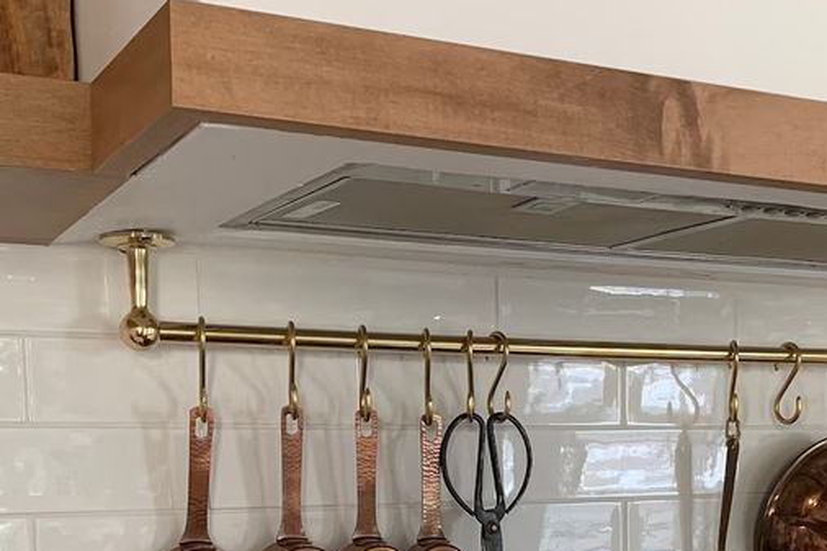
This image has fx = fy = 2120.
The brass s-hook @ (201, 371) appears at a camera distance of 1.7 meters.
